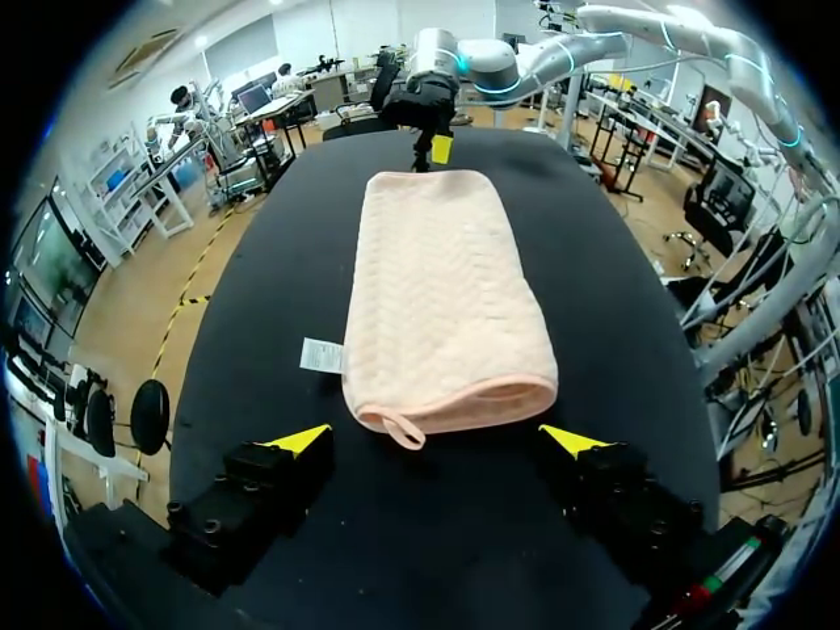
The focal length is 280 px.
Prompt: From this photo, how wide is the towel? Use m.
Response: 0.17

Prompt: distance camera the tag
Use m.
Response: 0.24

